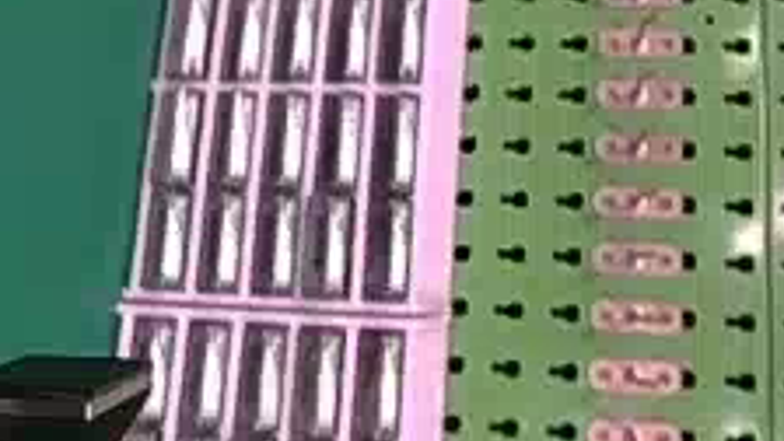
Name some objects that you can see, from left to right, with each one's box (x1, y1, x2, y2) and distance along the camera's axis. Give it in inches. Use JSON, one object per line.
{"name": "pink plastic clip", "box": [588, 360, 686, 396], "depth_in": 25.6}
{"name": "pink plastic clip", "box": [592, 298, 686, 336], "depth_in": 25.9}
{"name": "pink plastic clip", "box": [595, 186, 686, 220], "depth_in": 26.7}
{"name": "pink plastic clip", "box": [595, 133, 690, 164], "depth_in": 27.1}
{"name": "pink plastic clip", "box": [595, 242, 682, 276], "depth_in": 26.3}
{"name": "pink plastic clip", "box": [598, 77, 686, 112], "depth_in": 27.5}
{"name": "pink plastic clip", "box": [598, 24, 686, 60], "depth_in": 27.8}

